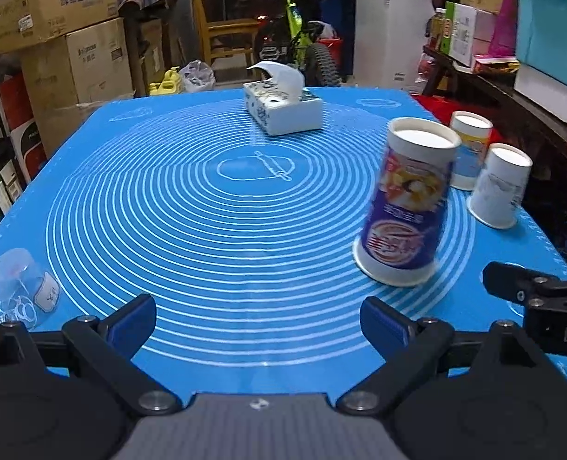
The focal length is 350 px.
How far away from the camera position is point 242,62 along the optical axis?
256.9 cm

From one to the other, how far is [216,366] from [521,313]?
0.860 ft

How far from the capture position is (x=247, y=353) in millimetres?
236

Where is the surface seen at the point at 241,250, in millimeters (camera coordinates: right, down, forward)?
(-39, 19, 319)

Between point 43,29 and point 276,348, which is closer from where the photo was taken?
point 276,348

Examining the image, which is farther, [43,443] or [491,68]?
[491,68]

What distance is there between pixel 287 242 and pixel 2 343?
0.273 meters

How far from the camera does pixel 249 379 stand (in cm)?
22.0

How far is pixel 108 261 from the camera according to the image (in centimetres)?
30.2

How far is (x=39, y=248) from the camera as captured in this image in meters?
0.310

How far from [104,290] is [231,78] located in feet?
7.409

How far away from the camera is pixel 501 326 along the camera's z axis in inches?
3.41

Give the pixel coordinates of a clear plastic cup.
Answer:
(21, 285)

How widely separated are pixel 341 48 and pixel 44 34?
184.1cm

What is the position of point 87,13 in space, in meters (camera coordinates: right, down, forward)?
(-0.660, -0.739, 0.874)

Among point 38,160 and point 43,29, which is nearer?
point 43,29

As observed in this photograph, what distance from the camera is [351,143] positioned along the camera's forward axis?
0.491 meters

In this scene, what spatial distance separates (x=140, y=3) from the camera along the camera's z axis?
1.079m
